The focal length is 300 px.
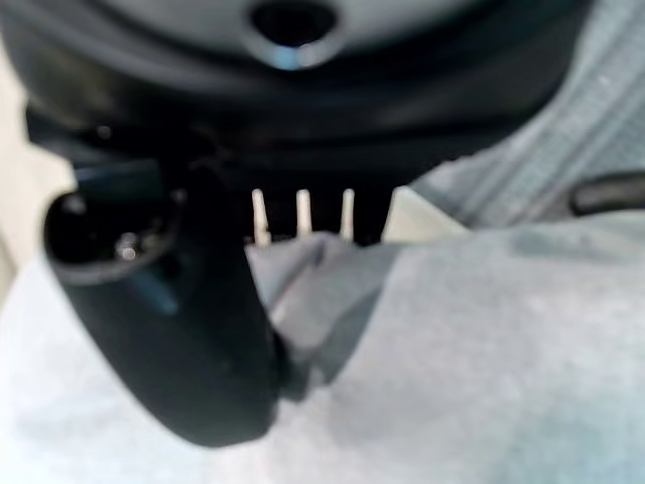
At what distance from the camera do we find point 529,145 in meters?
0.493

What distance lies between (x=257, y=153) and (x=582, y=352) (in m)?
0.111

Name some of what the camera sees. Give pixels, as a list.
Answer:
- grey fabric [484, 353]

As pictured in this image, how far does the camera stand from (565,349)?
0.095m

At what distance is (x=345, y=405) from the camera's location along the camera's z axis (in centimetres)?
10.2

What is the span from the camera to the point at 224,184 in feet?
0.244

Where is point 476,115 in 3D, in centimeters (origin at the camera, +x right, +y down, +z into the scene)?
(2.7, -2.4, 5.3)

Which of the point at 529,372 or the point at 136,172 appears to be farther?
the point at 529,372

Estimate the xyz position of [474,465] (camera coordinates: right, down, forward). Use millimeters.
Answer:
(44, 61, 88)

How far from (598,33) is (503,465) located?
24.41 inches

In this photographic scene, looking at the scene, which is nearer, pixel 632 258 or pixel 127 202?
pixel 127 202

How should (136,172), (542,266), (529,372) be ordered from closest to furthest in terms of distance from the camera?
(136,172)
(529,372)
(542,266)

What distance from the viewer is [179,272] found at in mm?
63

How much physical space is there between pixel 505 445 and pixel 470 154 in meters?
0.083

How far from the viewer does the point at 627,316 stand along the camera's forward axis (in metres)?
0.096

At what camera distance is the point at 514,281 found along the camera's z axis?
0.376ft

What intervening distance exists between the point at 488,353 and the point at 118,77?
0.117 metres

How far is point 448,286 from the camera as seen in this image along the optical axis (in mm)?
115
